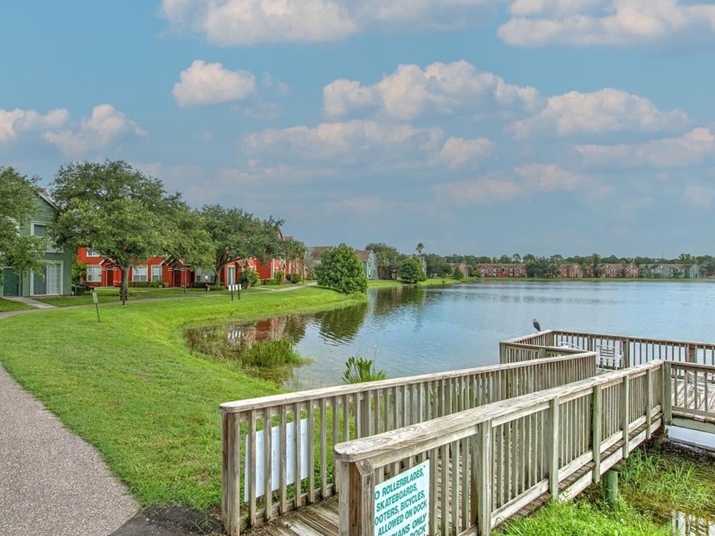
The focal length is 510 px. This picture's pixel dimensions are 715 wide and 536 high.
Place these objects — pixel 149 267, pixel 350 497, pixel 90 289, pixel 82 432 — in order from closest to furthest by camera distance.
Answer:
1. pixel 350 497
2. pixel 82 432
3. pixel 90 289
4. pixel 149 267

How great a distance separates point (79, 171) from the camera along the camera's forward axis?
3436 centimetres

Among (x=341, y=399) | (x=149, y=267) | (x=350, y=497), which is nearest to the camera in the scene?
(x=350, y=497)

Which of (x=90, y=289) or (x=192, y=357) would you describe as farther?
(x=90, y=289)

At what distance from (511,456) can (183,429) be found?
439 cm

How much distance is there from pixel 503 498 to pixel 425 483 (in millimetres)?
1200

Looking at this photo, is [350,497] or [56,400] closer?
[350,497]

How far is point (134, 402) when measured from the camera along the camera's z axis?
819 centimetres

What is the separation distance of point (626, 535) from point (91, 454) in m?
5.45

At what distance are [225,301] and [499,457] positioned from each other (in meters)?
31.5

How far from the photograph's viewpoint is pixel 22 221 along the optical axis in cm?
2510

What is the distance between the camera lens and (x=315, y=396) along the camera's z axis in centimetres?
454

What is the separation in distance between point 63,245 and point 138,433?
2825 cm

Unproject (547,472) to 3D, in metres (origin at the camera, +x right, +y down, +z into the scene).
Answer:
(1.80, 1.94, 4.93)

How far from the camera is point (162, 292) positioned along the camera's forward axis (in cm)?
4276

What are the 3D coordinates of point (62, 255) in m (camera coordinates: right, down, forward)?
(-19.07, -0.81, 32.79)

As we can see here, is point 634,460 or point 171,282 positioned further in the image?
point 171,282

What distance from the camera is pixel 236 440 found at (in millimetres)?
3949

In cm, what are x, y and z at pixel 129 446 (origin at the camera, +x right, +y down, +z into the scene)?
(-268, 210, 605)

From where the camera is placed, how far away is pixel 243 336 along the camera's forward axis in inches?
932

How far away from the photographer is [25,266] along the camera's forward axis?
24.7m

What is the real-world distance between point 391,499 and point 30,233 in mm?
34602

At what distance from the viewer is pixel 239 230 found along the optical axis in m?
48.0
